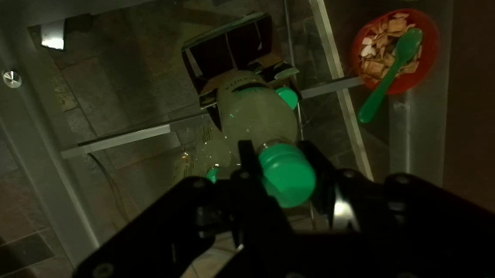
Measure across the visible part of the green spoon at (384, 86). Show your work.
Physical size: about 15.6 cm
Opposite edges: (365, 123), (417, 28)
Apparent size = sqrt((417 - 365)^2 + (123 - 28)^2) = 108 px
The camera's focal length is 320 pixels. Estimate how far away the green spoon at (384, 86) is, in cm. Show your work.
Distance = focal length * physical size / apparent size = 320 * 15.6 / 108 = 46.2 cm
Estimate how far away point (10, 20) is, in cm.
44.3
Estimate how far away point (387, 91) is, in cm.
46.9
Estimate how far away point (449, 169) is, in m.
0.60
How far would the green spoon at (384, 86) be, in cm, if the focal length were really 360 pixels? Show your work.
Distance = focal length * physical size / apparent size = 360 * 15.6 / 108 = 52.0 cm
